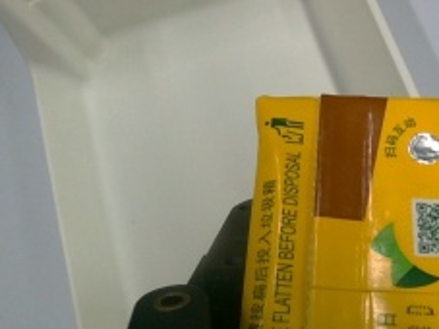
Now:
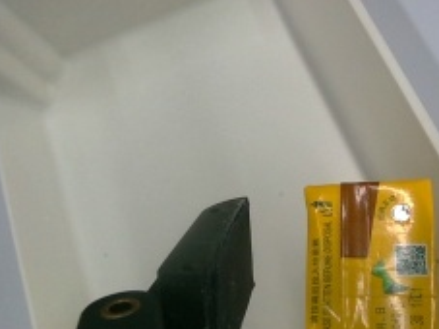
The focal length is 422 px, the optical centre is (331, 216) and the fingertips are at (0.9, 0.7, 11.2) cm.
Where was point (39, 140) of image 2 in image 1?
[78, 111]
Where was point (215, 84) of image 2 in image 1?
[242, 75]
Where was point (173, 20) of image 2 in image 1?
[207, 11]
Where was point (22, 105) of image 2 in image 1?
[64, 77]
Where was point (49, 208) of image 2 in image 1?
[85, 175]
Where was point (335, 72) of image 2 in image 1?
[352, 75]
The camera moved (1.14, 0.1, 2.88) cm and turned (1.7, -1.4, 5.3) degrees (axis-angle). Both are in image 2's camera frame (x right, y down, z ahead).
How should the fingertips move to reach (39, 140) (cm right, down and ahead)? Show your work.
Same point in image 1: (78, 111)
Lens distortion: small
Corrected for the turn = (78, 111) rotated by (-1.7, 1.4, -5.3) degrees = (85, 148)
Shift in x = 85 − 39 = 46 px
Pixels from centre = 85 − 331 = -246 px
Depth = (focal length × move right − pixels from centre × move ahead) / shift = (422 × 1.14 − (-246) × 2.88) / 46 = (481.08 − (-708.48)) / 46 = 1189.56 / 46 = 25.9 cm
Right of the camera ≈ -18.1 cm
Down from the camera ≈ -4.7 cm
From the fingertips = (right, down, depth) − fingertips = (-18.1, -4.7, 25.9) − (0.9, 0.7, 11.2) = (-19.0, -5.4, 14.7) cm
Between the fingers? no
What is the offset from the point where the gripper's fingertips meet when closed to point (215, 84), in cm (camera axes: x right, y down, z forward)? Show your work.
Same point in image 1: (242, 75)
Lens distortion: small
Corrected for the turn = (242, 75) rotated by (-1.7, 1.4, -5.3) degrees = (242, 98)
Shift in x = 242 − 215 = 27 px
Pixels from centre = 242 − 331 = -89 px
Depth = (focal length × move right − pixels from centre × move ahead) / shift = (422 × 1.14 − (-89) × 2.88) / 27 = (481.08 − (-256.32)) / 27 = 737.4 / 27 = 27.3 cm
Right of the camera = (x − centre x) × depth / focal length = (215 − 331) × 27.3 / 422 = -7.5 cm
Down from the camera = (y − centre y) × depth / focal length = (84 − 216) × 27.3 / 422 = -8.5 cm
From the fingertips = (right, down, depth) − fingertips = (-7.5, -8.5, 27.3) − (0.9, 0.7, 11.2) = (-8.4, -9.2, 16.1) cm
Between the fingers? no
